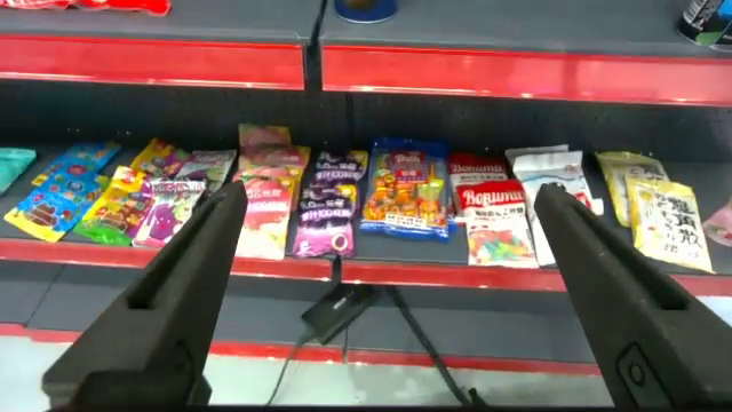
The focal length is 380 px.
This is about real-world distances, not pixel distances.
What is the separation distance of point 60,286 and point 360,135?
1106mm

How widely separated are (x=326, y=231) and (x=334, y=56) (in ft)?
1.268

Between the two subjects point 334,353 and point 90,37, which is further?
point 334,353

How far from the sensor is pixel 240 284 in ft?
3.419

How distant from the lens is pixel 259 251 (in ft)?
2.219

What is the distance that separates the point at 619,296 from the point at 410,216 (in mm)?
599

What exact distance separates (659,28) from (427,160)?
1.431 feet

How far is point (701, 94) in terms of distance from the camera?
0.346 m

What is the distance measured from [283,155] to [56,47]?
0.440 m

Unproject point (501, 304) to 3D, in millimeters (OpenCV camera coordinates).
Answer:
(371, 245, 1019)

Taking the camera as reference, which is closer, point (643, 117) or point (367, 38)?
point (367, 38)

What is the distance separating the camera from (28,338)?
3.699 ft

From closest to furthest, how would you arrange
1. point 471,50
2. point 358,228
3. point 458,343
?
point 471,50, point 358,228, point 458,343

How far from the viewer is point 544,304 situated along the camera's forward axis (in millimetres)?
1013

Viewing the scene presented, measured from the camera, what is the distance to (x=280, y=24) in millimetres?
364

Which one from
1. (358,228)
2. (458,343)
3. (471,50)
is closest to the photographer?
(471,50)

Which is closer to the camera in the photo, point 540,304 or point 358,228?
point 358,228

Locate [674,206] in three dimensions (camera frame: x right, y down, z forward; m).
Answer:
(0.596, -0.018, 0.716)

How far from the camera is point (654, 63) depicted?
33.4 centimetres

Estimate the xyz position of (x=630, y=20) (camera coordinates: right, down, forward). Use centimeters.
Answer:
(26.5, -19.6, 37.0)

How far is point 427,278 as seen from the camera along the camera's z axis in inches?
26.72

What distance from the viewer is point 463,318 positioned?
1.006 metres

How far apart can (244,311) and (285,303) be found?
0.112 meters
